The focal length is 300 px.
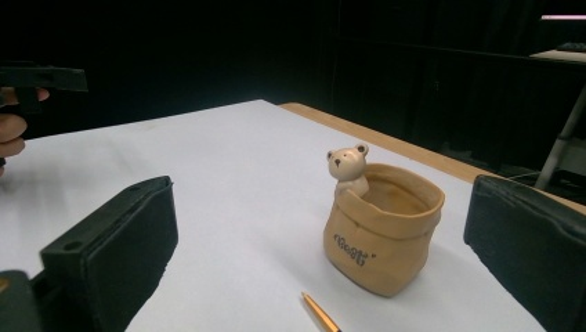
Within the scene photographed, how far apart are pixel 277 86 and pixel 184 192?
969 millimetres

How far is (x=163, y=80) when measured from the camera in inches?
34.86

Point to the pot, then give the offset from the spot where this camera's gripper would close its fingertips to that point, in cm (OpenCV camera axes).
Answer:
(382, 231), offset (5.1, 3.8, 9.0)

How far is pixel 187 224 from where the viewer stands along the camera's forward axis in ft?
0.978

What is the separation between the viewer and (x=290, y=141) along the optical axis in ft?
1.624

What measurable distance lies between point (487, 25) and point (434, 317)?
183.4 cm

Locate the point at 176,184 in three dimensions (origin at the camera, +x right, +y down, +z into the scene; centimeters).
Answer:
(-14.1, 2.3, 36.4)

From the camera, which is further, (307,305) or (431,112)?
(431,112)

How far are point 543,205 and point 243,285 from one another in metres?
0.212

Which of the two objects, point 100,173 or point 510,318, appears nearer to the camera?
point 510,318

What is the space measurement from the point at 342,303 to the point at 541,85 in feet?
6.439

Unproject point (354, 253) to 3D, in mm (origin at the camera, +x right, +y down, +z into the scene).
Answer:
(46, 66, 224)

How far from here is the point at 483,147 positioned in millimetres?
1909

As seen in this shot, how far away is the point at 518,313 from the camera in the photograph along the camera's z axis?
0.220 m

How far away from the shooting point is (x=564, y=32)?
1356 mm

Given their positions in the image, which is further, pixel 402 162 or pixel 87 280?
pixel 402 162

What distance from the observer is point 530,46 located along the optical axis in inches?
58.33

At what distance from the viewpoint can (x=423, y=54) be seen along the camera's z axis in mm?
1132
